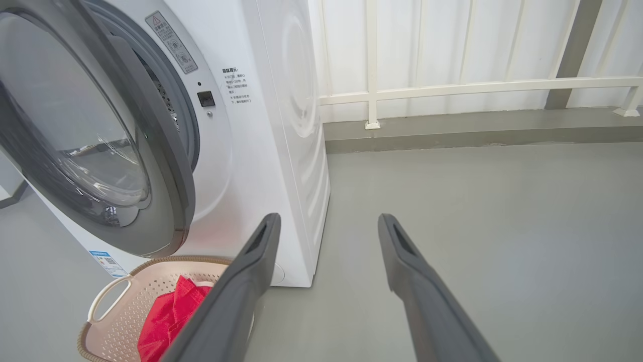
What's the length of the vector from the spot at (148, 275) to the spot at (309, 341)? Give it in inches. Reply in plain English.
The distance is about 16 inches.
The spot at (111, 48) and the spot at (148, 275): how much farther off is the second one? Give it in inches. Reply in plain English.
The spot at (148, 275) is 14 inches farther back.
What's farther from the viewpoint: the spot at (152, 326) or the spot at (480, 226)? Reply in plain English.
That's the spot at (480, 226).
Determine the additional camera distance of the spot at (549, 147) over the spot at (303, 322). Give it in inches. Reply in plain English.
Close to 19 inches.
